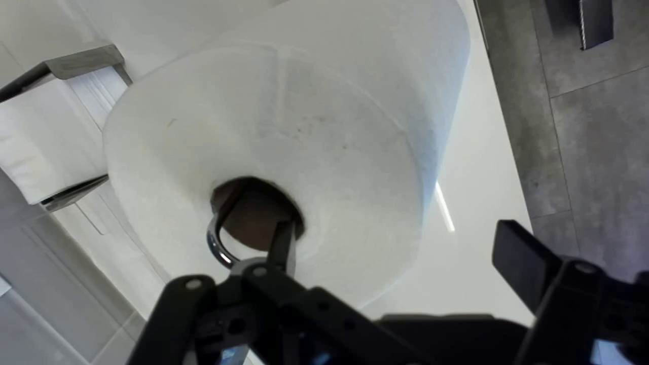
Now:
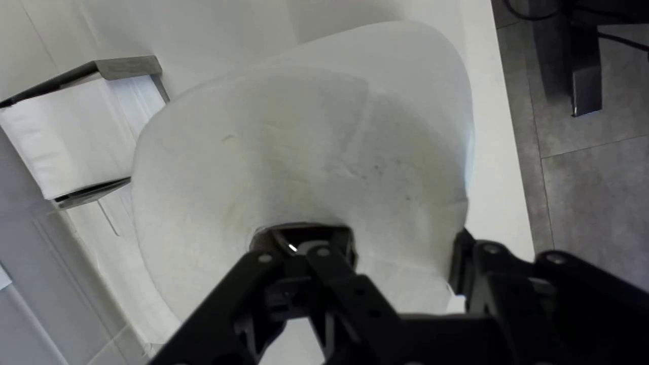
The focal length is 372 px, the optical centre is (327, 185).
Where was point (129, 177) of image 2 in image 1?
[106, 174]
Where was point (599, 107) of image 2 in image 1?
[610, 37]
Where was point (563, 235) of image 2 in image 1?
[576, 177]
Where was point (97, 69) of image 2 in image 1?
[49, 69]
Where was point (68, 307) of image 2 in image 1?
[72, 303]
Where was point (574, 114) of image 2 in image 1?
[583, 47]
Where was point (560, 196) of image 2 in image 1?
[571, 136]
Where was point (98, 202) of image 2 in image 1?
[77, 203]
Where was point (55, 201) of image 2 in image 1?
[41, 204]
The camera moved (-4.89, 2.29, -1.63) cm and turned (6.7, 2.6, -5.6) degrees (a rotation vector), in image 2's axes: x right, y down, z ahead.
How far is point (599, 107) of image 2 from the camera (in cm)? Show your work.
Match in image 1: (610, 37)
Lens distortion: small
Corrected for the turn = (610, 37) rotated by (-6.7, -2.6, 5.6) degrees = (586, 114)
Parallax in x = 586 - 599 = -13 px
Pixels from centre = 586 - 327 = 259 px
Depth = (focal length * move right - pixels from centre * move ahead) / parallax = (372 * (-4.89) - 259 * (-1.63)) / (-13) = (-1819.08 - (-422.17)) / (-13) = -1396.91 / (-13) = 107.5 cm
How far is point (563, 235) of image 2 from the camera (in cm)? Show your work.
Match in image 1: (576, 177)
Lens distortion: small
Corrected for the turn = (576, 177) rotated by (-6.7, -2.6, 5.6) degrees = (552, 243)
Parallax in x = 552 - 563 = -11 px
Pixels from centre = 552 - 327 = 225 px
Depth = (focal length * move right - pixels from centre * move ahead) / parallax = (372 * (-4.89) - 225 * (-1.63)) / (-11) = (-1819.08 - (-366.75)) / (-11) = -1452.33 / (-11) = 132.0 cm
